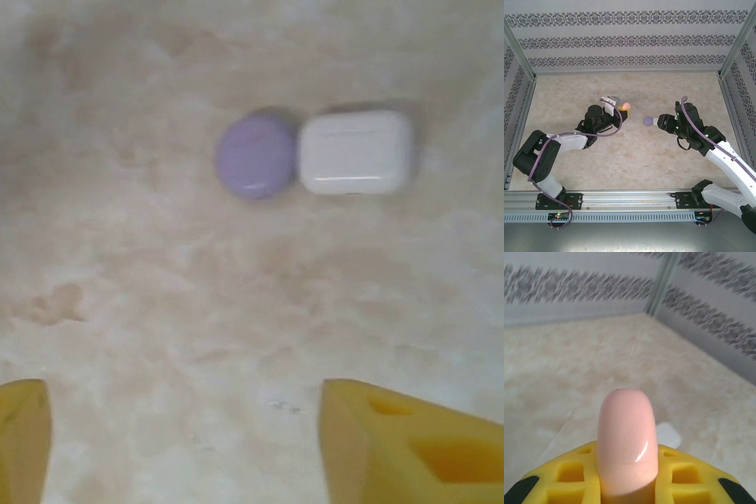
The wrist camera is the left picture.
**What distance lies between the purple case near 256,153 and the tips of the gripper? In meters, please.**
About 0.230 m

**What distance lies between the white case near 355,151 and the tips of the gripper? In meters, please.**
About 0.222 m

